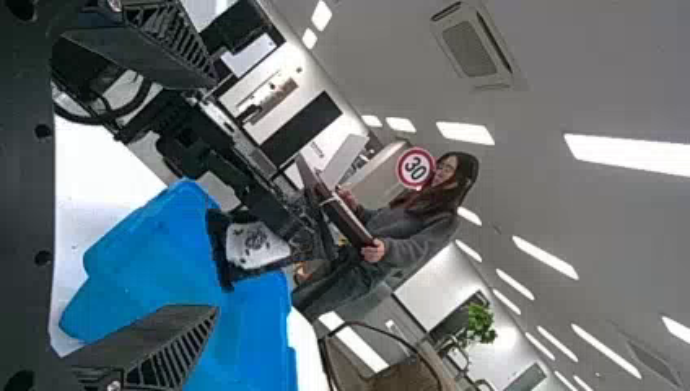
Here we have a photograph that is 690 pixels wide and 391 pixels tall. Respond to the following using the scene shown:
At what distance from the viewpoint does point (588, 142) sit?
9.008ft

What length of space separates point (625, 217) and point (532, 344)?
529.6 cm

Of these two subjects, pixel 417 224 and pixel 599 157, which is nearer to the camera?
pixel 417 224

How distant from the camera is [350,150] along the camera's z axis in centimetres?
153.4

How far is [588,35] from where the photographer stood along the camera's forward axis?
86.27 inches

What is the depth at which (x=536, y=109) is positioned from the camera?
10.067 ft

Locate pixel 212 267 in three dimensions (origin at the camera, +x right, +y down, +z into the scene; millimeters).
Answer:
(-220, 118, 565)

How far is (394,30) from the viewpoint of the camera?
4.17 metres

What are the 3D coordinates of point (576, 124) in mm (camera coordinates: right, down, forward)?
(1804, -553, 2785)

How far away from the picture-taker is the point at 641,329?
4049 mm

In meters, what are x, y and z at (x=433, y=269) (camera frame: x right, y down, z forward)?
(1.730, 1.558, 7.289)

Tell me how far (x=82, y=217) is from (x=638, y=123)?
9.707 feet

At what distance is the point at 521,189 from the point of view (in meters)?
4.21

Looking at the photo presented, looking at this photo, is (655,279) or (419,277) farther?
(419,277)

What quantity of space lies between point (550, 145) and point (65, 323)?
143.48 inches

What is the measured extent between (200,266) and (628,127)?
9.468 feet

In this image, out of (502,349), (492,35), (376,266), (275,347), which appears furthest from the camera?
(502,349)

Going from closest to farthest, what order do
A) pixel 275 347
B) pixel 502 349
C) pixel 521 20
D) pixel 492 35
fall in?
pixel 275 347, pixel 521 20, pixel 492 35, pixel 502 349

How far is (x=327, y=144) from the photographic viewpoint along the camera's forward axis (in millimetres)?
7273

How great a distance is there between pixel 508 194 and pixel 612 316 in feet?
6.51

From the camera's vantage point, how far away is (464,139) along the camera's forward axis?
178.31 inches

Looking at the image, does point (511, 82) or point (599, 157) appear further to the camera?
point (511, 82)

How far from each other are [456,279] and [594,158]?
5.04m
